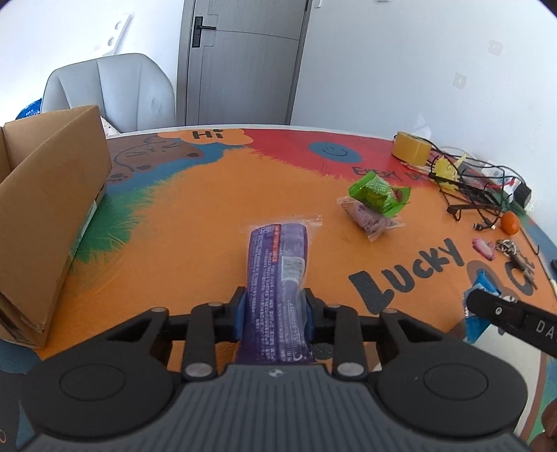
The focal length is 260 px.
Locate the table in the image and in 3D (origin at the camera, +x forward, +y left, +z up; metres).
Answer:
[181, 222], at (0.225, 0.085, 0.010)

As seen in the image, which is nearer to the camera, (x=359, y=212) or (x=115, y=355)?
(x=115, y=355)

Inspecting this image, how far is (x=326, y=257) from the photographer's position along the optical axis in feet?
0.710

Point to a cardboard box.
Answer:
[52,194]

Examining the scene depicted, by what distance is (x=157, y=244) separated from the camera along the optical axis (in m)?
0.199

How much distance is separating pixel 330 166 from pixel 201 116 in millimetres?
1614

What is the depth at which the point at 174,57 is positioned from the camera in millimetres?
1323

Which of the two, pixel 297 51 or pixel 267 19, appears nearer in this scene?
pixel 267 19

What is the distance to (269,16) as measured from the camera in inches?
51.68

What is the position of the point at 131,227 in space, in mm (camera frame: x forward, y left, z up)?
(209, 130, 5)

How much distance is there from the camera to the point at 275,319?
0.386 ft

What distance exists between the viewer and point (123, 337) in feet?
0.246

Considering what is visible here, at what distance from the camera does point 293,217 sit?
0.835ft

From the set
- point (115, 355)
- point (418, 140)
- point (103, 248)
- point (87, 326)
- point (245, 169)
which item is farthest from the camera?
point (418, 140)

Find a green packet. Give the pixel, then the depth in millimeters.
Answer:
(377, 191), 227 millimeters

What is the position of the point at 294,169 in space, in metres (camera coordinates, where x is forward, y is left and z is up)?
(0.339, -0.026, 0.084)

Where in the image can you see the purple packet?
[276,267]

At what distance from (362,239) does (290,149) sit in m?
0.215

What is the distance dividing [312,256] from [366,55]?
1240 millimetres

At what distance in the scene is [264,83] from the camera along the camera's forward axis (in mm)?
1652

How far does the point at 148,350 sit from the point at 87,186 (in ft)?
0.584
